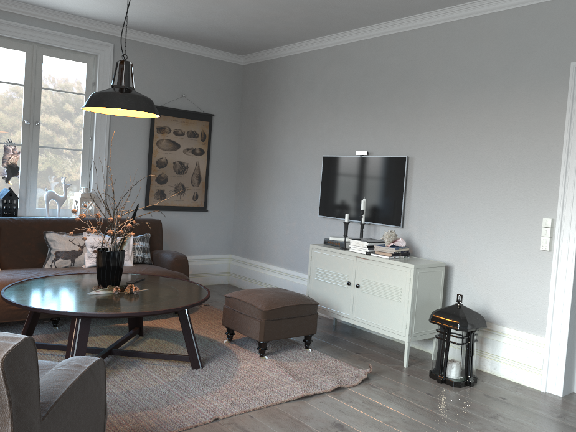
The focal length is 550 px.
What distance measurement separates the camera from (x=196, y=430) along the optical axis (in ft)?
9.26

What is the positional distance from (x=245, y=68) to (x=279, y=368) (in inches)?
159

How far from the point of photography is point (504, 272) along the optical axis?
13.0 feet

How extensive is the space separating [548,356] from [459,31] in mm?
2497

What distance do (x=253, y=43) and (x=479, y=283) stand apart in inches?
137

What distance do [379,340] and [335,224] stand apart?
4.02ft

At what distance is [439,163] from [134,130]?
10.6 feet

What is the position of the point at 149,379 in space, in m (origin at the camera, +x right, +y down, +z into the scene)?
(-0.85, 1.01, 3.44)

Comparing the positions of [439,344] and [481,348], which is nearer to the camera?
[439,344]

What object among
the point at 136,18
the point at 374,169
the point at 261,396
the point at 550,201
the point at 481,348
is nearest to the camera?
the point at 261,396

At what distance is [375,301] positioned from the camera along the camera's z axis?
167 inches

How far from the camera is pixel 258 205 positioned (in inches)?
250

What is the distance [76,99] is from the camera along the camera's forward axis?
5.53 meters

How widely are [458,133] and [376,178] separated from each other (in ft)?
2.89

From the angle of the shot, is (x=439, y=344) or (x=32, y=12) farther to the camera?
(x=32, y=12)

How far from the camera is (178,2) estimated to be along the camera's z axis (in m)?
4.69

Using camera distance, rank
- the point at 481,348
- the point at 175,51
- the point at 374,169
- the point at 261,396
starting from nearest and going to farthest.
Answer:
the point at 261,396
the point at 481,348
the point at 374,169
the point at 175,51

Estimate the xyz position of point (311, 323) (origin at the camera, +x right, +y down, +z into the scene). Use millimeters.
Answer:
(179, 807, 4161)

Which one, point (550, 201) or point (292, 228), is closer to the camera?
point (550, 201)

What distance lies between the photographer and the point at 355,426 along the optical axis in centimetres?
299

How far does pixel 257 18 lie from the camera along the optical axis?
16.3 feet

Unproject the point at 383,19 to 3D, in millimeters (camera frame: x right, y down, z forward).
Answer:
(821, -1692, 4717)

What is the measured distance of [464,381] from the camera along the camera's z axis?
12.1 ft
